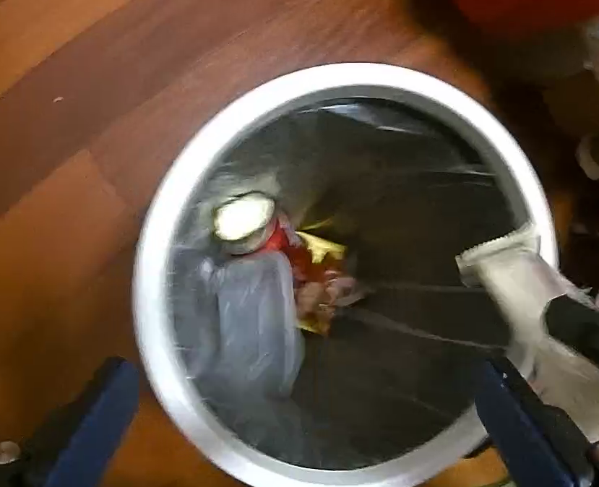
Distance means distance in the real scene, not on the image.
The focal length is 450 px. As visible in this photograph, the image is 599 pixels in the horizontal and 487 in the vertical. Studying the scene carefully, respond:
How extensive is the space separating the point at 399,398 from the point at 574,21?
17.64 inches

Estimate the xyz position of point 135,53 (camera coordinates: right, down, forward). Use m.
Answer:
(-0.191, -0.220, 0.456)

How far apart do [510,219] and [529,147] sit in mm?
395

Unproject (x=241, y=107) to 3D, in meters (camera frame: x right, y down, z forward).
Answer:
(-0.028, -0.066, 0.208)

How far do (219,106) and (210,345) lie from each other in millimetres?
287

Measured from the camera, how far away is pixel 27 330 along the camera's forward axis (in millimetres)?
429

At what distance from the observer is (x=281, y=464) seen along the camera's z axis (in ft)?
0.755

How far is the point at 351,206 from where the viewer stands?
40.3 cm

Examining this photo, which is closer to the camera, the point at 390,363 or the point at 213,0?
the point at 390,363

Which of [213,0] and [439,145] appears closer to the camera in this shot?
[439,145]

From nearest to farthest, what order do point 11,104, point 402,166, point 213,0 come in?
point 402,166 → point 11,104 → point 213,0

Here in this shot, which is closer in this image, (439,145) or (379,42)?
(439,145)

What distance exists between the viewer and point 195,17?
18.60 inches

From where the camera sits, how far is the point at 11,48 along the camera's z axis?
1.368ft

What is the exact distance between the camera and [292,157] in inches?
11.97

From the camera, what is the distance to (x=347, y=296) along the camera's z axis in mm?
460

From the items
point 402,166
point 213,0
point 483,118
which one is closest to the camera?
point 483,118

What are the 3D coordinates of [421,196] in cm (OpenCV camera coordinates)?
(9.3, -3.6, 32.7)

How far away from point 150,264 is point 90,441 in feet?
0.406

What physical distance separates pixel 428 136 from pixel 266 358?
0.237 m

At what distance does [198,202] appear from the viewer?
228 millimetres

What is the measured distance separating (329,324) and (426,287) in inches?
4.84

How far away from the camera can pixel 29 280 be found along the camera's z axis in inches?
16.95
